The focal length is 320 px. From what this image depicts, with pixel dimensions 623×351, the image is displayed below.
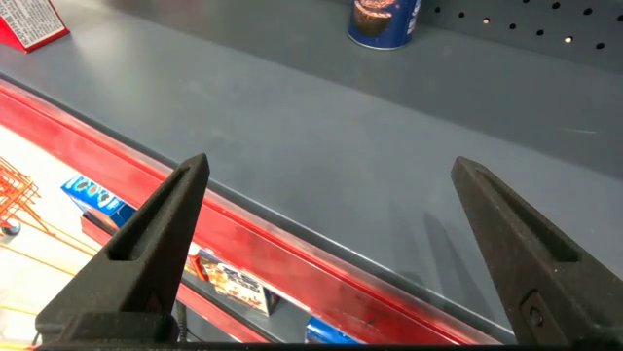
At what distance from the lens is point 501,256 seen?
92mm

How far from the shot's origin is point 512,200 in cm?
9.7

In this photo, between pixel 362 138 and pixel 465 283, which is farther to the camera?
pixel 362 138

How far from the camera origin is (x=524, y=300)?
8.3 cm

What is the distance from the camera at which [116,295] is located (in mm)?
66

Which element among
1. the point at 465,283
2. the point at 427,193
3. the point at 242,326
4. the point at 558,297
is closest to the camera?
the point at 558,297

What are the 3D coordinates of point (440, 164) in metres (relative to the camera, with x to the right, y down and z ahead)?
(0.098, -0.007, 0.239)

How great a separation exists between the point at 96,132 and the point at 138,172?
0.185ft

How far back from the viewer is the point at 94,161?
0.24m

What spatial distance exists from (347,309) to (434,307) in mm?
50

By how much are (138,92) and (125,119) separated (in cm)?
3.2

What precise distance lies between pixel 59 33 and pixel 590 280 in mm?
433

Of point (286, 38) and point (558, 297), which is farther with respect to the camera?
point (286, 38)

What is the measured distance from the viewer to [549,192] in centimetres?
22.7

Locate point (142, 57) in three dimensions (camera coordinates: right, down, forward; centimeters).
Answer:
(-15.5, -10.9, 29.5)

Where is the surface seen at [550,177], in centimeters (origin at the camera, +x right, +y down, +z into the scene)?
(17.9, 0.3, 23.5)

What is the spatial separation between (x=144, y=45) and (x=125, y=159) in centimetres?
14.3

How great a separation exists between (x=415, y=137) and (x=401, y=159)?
0.089 ft

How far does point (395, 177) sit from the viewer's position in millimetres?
230

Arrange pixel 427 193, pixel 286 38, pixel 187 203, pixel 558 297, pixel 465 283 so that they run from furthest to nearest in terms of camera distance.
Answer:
pixel 286 38 > pixel 427 193 > pixel 465 283 > pixel 187 203 > pixel 558 297

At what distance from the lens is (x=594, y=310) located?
0.07 meters

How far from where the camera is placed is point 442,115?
272 millimetres

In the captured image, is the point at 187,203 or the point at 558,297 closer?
the point at 558,297
